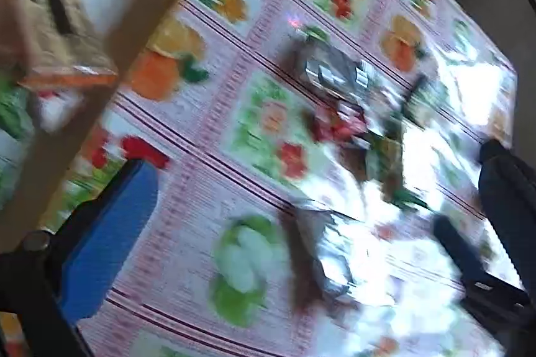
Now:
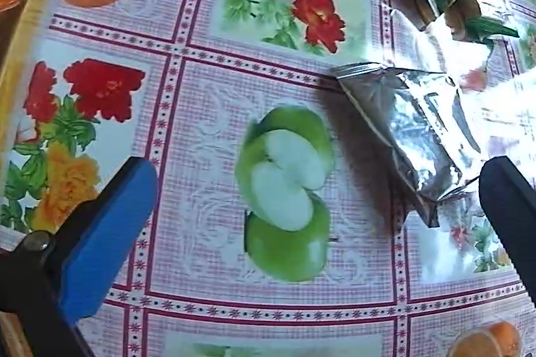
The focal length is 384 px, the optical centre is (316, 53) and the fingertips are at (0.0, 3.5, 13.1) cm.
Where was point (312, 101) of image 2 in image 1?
[273, 215]
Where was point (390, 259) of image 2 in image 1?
[296, 330]
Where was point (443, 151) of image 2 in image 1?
[349, 272]
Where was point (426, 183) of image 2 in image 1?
[332, 289]
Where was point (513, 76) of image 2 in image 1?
[416, 237]
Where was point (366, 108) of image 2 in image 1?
[305, 230]
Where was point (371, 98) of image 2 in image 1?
[310, 224]
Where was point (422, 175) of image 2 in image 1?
[330, 283]
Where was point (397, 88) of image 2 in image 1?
[328, 223]
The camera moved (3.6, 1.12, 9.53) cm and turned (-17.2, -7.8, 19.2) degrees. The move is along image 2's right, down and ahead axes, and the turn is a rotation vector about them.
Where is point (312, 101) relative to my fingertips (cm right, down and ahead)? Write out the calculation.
Same point in image 1: (273, 215)
Lens distortion: large, but it has little effect on this depth
Corrected for the turn = (273, 215) rotated by (17.2, 7.8, -19.2) degrees = (359, 89)
Disparity in x = 359 - 312 = 47 px
Pixels from centre = 359 - 316 = 43 px
Depth = (focal length * move right - pixels from centre * move ahead) / disparity = (384 * 3.6 - 43 * 9.53) / 47 = (1382.4 - 409.79) / 47 = 972.61 / 47 = 20.7 cm
Right of the camera = (x - centre x) * depth / focal length = (312 - 316) * 20.7 / 384 = -0.2 cm
Down from the camera = (y - centre y) * depth / focal length = (101 - 53) * 20.7 / 384 = 2.6 cm
From the fingertips = (right, down, depth) - fingertips = (-0.2, 2.6, 20.7) - (0.0, 3.5, 13.1) = (-0.2, -0.9, 7.6) cm
Between the fingers? no
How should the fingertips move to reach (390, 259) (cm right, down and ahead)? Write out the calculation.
Same point in image 1: (296, 330)
Lens distortion: too large to triangulate
Estimated depth: about 16.9 cm
Right of the camera: about 3.7 cm
Down from the camera: about 10.3 cm
From the fingertips = (right, down, depth) - fingertips = (3.7, 10.3, 16.9) - (0.0, 3.5, 13.1) = (3.7, 6.8, 3.8) cm
Between the fingers? no
